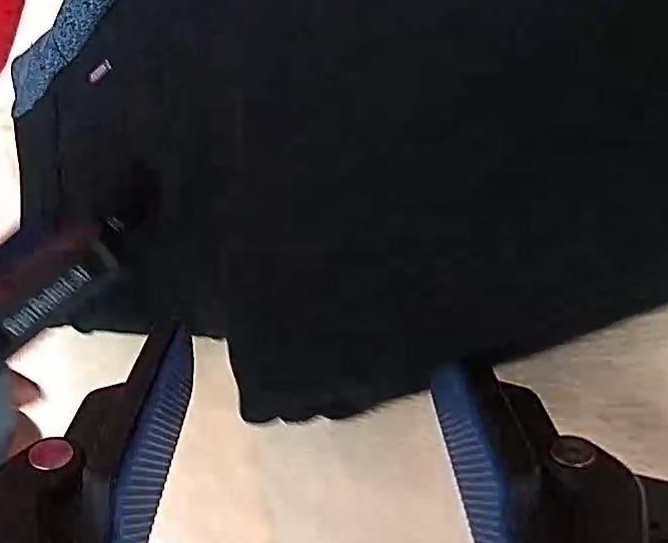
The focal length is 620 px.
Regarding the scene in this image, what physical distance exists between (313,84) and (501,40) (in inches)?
2.01

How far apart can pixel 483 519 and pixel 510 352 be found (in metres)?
0.042

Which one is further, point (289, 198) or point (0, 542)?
point (289, 198)

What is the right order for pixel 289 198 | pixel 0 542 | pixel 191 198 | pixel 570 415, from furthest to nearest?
pixel 191 198 → pixel 289 198 → pixel 570 415 → pixel 0 542

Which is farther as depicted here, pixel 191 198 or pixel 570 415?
pixel 191 198

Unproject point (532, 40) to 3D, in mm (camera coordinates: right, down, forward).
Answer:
(36, -40, 99)

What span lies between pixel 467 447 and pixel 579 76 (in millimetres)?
67

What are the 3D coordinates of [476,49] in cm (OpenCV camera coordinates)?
(2.7, -4.1, 10.8)

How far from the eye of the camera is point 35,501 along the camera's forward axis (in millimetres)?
73

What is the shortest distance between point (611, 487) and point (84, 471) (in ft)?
0.242

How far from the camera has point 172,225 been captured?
7.92 inches

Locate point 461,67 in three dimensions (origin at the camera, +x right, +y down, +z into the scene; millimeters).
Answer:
(25, -38, 111)

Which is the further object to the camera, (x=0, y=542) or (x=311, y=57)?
(x=311, y=57)

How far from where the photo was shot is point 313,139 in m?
0.144

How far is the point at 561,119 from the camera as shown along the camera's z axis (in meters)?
0.100

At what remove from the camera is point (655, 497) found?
0.259ft

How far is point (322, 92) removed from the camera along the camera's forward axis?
0.454 ft

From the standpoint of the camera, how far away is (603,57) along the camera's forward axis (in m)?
0.090

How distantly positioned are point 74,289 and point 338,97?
10.2 centimetres

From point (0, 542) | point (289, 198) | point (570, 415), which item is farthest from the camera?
point (289, 198)

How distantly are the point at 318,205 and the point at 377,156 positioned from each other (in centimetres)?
2.2

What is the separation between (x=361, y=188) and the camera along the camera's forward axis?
137mm

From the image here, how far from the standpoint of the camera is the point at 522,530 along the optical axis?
79mm
